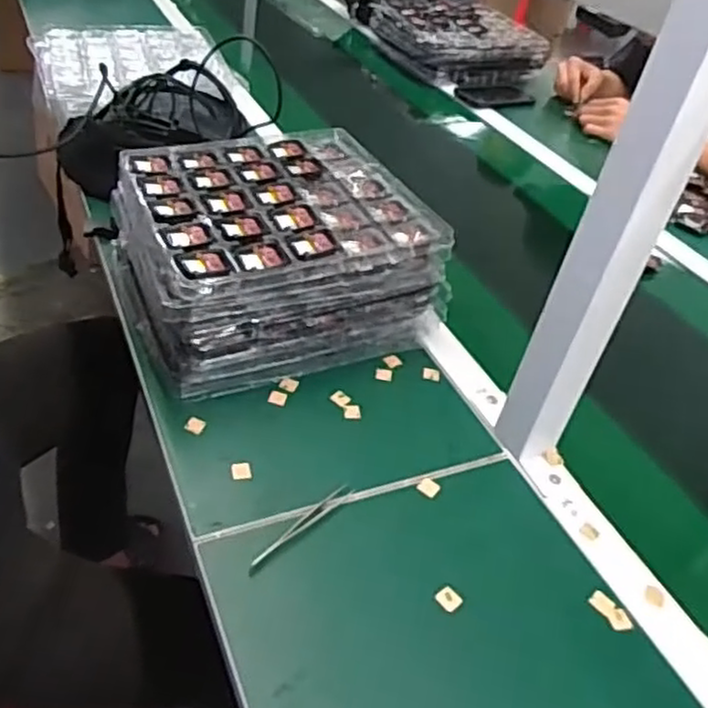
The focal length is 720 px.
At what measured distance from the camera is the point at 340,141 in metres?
0.87

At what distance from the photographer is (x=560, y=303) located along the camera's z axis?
1.942 ft

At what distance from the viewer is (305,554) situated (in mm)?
580

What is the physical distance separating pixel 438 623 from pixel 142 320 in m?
0.40

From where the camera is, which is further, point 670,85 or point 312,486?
point 312,486

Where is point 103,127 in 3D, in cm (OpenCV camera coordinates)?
(-34.5, -31.2, 92.3)

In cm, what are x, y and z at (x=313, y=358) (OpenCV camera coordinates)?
(-4.2, 0.2, 71.8)

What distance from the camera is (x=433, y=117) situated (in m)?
1.43

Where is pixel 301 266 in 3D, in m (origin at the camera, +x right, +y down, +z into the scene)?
(-0.051, -0.084, 0.663)

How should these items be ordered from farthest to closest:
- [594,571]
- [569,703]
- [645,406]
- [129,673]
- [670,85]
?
[645,406], [129,673], [594,571], [569,703], [670,85]

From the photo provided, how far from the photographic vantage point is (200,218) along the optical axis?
689 millimetres

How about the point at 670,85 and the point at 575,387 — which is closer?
the point at 670,85

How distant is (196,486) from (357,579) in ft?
0.49

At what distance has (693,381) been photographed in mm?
918

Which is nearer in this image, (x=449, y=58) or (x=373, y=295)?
(x=373, y=295)

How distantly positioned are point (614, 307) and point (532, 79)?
1.09m

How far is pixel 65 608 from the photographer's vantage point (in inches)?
28.82

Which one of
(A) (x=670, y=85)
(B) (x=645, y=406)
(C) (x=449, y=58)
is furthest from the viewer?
(C) (x=449, y=58)

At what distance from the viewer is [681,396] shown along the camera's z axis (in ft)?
3.03

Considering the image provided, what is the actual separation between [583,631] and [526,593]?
0.145 feet

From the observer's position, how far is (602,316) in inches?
23.16

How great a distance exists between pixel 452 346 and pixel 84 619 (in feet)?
1.55

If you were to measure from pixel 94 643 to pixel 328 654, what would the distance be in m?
0.35
